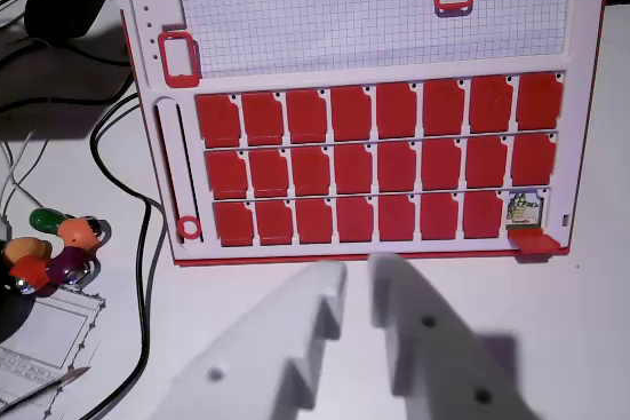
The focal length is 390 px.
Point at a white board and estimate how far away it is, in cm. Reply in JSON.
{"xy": [581, 136], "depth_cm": 26.8}
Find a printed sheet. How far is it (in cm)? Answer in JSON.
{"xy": [36, 354], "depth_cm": 30.3}
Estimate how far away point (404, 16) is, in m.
0.25
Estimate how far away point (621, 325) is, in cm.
27.8
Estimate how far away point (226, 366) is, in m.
0.07
